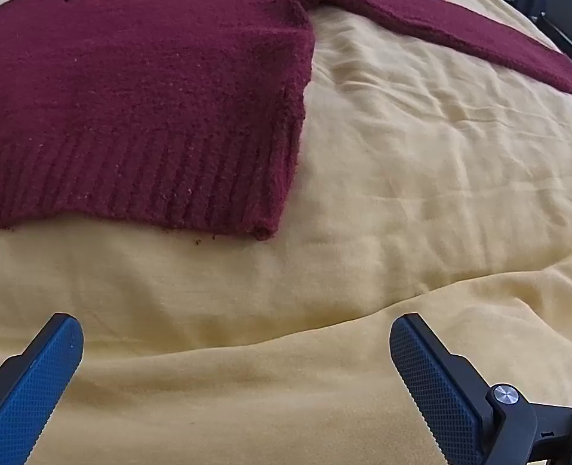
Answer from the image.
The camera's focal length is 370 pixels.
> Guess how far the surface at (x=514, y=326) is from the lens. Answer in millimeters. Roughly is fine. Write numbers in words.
One hundred eighty-seven millimetres
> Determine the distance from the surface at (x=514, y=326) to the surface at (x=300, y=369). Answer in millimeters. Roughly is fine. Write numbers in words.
One hundred thirty-two millimetres
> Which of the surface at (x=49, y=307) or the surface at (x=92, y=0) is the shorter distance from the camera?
The surface at (x=49, y=307)
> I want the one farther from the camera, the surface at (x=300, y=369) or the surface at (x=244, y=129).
The surface at (x=244, y=129)
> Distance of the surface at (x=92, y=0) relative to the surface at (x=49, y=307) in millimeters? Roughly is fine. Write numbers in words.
Three hundred ninety-nine millimetres
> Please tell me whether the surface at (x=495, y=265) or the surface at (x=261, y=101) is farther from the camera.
The surface at (x=261, y=101)
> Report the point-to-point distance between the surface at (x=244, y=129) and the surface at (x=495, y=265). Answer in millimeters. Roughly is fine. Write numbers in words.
One hundred ninety-three millimetres
